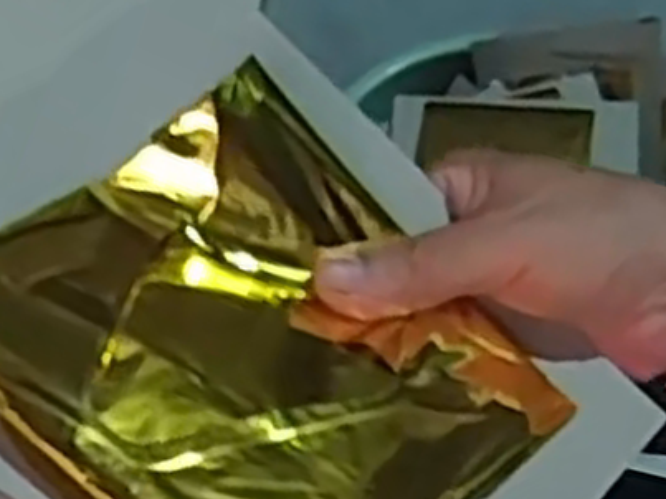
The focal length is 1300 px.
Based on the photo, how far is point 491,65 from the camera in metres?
1.107

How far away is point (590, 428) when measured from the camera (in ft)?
1.169

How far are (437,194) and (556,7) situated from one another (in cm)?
146.4

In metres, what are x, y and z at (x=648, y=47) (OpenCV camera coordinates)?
(0.258, -0.165, 1.053)

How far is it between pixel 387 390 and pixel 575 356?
2.57 inches

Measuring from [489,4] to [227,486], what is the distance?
1.513 metres

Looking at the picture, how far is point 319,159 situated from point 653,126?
72.3cm

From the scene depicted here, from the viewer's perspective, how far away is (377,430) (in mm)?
330

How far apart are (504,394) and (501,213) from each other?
50 millimetres

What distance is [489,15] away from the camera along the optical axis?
1766 mm

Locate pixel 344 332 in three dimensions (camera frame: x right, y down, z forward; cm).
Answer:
(0.3, 2.3, 36.0)

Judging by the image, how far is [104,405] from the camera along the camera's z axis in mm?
314

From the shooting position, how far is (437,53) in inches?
44.15

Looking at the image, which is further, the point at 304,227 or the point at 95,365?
the point at 304,227

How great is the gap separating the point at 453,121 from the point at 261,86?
2.245ft

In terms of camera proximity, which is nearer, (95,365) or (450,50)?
(95,365)

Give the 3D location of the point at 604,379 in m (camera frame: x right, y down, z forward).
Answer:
(0.078, 0.037, 0.370)

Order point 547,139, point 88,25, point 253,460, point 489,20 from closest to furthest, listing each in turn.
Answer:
point 253,460
point 88,25
point 547,139
point 489,20

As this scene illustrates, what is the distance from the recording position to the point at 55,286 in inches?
12.99

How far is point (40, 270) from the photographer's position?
1.089ft

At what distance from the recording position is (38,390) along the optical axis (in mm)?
312

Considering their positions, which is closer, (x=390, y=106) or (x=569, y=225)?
(x=569, y=225)

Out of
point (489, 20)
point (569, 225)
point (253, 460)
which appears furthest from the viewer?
point (489, 20)
